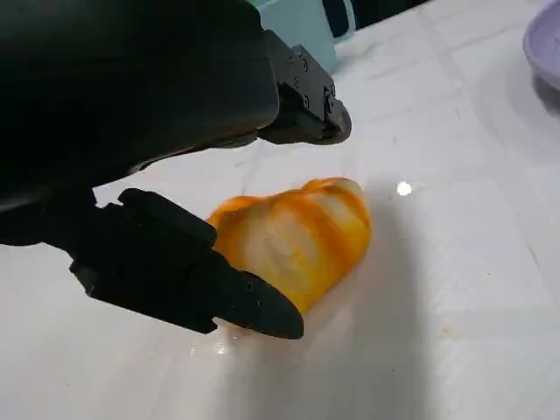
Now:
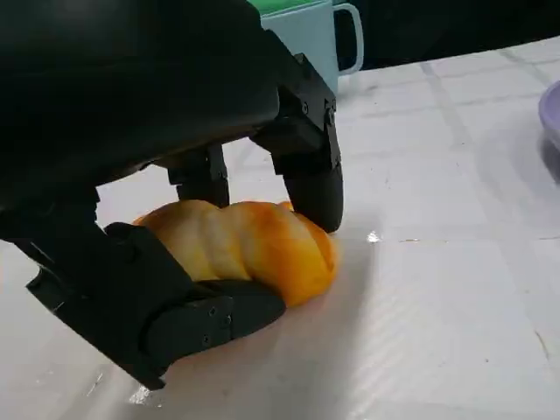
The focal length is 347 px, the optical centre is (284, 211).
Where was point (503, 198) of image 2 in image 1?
[500, 135]
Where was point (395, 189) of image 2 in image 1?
[404, 146]
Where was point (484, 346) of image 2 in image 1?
[487, 263]
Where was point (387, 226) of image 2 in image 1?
[400, 180]
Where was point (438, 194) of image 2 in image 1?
[442, 143]
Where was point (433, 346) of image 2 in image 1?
[447, 271]
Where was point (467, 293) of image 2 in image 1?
[472, 225]
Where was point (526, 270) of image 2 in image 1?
[520, 197]
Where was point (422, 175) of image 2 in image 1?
[426, 128]
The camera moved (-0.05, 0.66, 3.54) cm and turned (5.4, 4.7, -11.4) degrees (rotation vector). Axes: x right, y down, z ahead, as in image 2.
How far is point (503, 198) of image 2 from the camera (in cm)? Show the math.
In image 1: (500, 135)
Lens distortion: small
With the camera's turn undone = (500, 135) rotated by (-5.4, -4.7, 11.4) degrees = (467, 210)
Disparity in x = 467 - 503 = -36 px
Pixels from centre = 467 - 284 = 183 px
Depth = (focal length · move right - pixels from centre · move ahead) / disparity = (347 · (-0.05) - 183 · 3.54) / (-36) = (-17.35 - 647.82) / (-36) = -665.17 / (-36) = 18.5 cm
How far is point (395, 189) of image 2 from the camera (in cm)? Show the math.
In image 1: (404, 146)
Lens distortion: small
With the camera's turn undone = (404, 146) rotated by (-5.4, -4.7, 11.4) degrees = (379, 202)
Disparity in x = 379 - 395 = -16 px
Pixels from centre = 379 - 284 = 95 px
Depth = (focal length · move right - pixels from centre · move ahead) / disparity = (347 · (-0.05) - 95 · 3.54) / (-16) = (-17.35 - 336.3) / (-16) = -353.65 / (-16) = 22.1 cm
